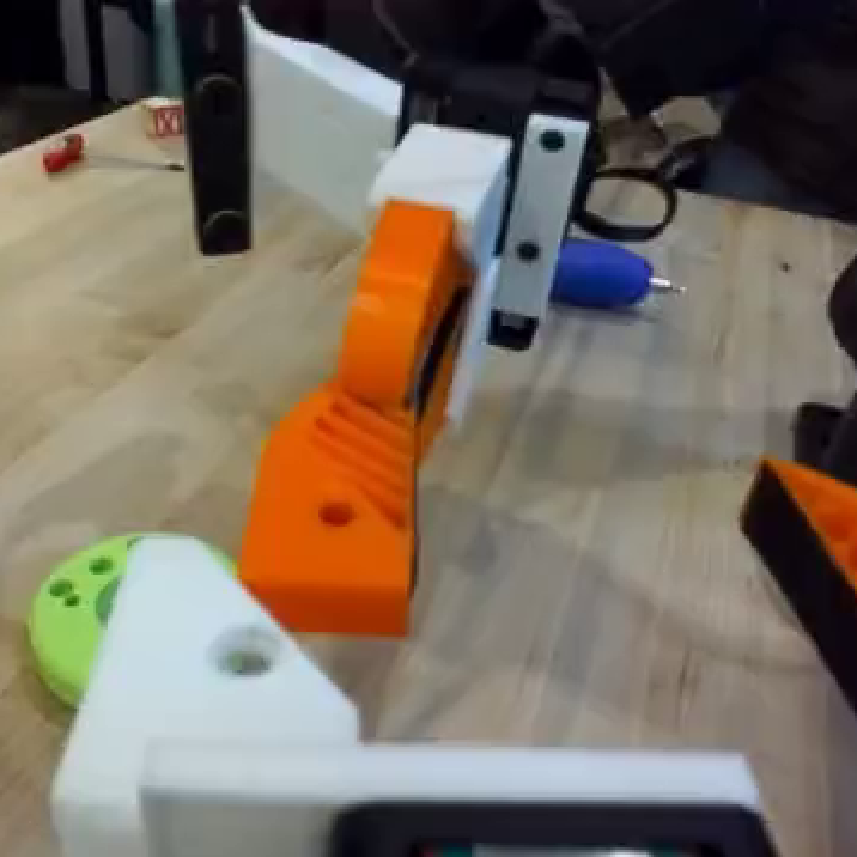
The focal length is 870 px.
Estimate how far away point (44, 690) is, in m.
0.341
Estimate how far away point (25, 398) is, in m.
0.499
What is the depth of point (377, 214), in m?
0.240
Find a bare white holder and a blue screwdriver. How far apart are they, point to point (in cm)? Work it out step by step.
Bare white holder: pixel (199, 695), depth ≈ 10.3 cm
Blue screwdriver: pixel (602, 274), depth ≈ 62.2 cm
Offset in the image plane ≈ 24.7 cm
Depth offset = 62.2 - 10.3 = 51.9 cm
Distance = sqrt(offset in the image plane^2 + depth offset^2) = sqrt(24.7^2 + 51.9^2) = 57.5 cm
